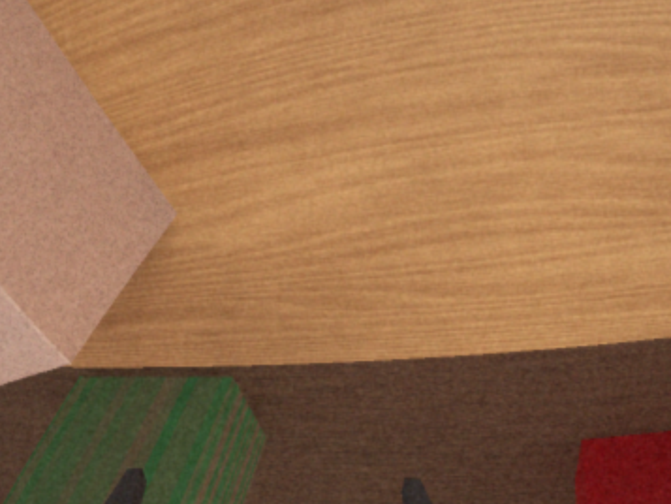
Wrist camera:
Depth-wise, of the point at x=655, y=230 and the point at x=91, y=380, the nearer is the point at x=655, y=230.
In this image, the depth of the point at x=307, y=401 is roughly 139 centimetres.
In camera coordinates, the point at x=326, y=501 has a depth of 170 centimetres.
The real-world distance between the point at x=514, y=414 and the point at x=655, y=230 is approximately 121 centimetres.
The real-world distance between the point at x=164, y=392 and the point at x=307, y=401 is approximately 39 centimetres.
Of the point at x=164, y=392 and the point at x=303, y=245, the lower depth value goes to the point at x=303, y=245.
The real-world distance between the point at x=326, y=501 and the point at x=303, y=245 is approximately 170 centimetres.
